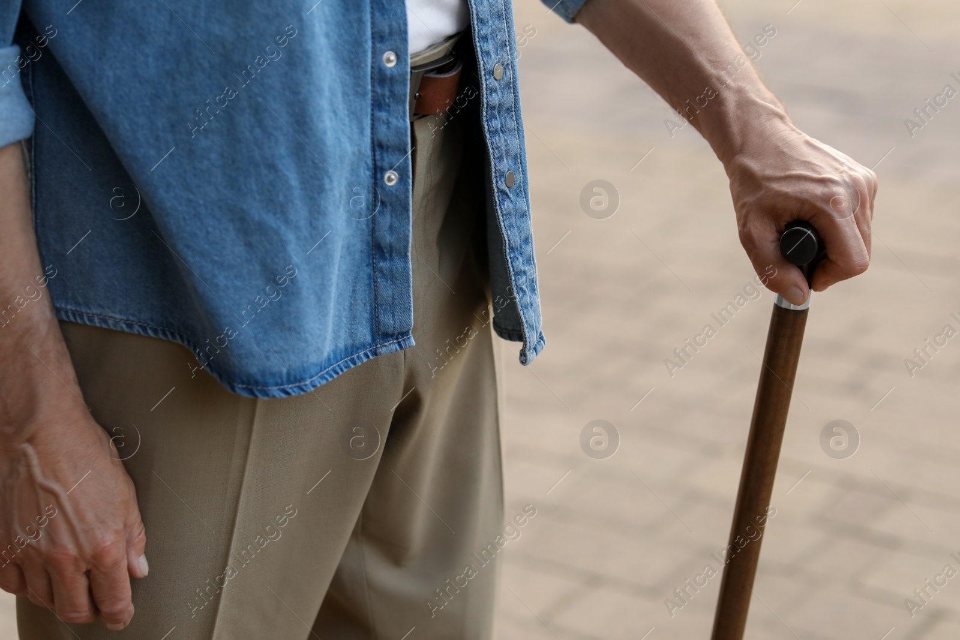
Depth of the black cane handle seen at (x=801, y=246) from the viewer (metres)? 1.140 metres.
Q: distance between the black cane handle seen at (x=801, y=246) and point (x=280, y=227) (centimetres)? 40.8 centimetres.
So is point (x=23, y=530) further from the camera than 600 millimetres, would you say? Yes.
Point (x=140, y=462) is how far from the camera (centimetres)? 106.7 centimetres.
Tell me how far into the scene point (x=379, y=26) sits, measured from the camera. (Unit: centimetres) 103.8 centimetres.
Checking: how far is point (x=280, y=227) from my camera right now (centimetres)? 101.3 centimetres.
